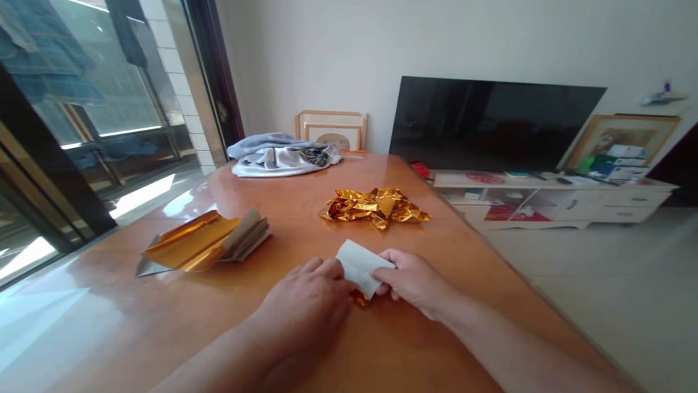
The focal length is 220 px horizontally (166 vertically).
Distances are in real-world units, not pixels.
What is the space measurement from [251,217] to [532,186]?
175.1 cm

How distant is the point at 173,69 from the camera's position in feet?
3.587

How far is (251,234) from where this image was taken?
0.426 meters

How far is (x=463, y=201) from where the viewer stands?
1586 mm

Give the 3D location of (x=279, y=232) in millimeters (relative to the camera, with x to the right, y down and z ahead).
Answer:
(-154, 103, 509)

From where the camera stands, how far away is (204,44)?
0.990 meters

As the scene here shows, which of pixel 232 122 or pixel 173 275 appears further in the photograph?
pixel 232 122

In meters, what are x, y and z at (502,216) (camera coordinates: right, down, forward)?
(1.176, 0.202, 1.695)

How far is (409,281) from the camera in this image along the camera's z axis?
294 mm

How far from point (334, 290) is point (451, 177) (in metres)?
1.511

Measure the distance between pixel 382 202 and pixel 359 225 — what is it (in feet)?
0.298

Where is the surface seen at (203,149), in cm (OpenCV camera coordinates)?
(-93.2, -40.5, 142.8)

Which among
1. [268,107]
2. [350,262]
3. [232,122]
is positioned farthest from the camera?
[268,107]

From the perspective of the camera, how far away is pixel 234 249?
15.32 inches

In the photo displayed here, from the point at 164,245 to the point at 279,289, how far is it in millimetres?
259

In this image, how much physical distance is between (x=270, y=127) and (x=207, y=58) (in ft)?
1.998

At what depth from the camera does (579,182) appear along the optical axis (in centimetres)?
158.0

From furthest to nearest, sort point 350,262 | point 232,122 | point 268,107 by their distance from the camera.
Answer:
point 268,107
point 232,122
point 350,262

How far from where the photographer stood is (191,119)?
131.4 cm

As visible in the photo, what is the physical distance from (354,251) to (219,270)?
0.239 m

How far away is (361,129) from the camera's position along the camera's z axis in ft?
5.017

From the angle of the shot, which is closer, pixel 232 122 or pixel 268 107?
pixel 232 122
